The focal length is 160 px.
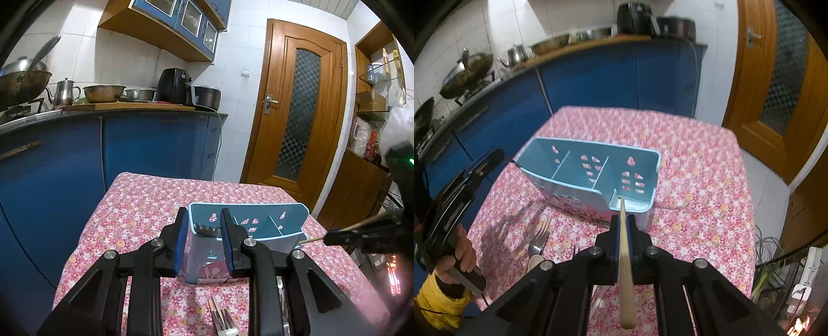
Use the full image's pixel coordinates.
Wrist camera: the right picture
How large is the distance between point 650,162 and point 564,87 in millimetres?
543

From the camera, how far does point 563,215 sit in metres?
0.253

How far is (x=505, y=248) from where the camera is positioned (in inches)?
8.50

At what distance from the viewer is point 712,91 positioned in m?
1.046

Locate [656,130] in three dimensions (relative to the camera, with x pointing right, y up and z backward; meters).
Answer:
(0.085, 0.119, -0.367)

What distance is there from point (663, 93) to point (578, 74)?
597mm

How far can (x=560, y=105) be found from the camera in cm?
55.9

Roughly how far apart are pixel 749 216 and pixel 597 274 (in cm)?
27.9

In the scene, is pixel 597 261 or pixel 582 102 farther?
pixel 582 102

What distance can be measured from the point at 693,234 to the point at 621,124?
0.310 metres

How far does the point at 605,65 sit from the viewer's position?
556 millimetres

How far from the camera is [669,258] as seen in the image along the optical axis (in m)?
0.068

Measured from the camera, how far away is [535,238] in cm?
22.3

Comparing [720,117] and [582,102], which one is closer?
[582,102]

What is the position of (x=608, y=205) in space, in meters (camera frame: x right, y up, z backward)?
(-0.015, -0.028, -0.175)

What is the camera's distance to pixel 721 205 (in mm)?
230

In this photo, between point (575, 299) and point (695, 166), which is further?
point (695, 166)
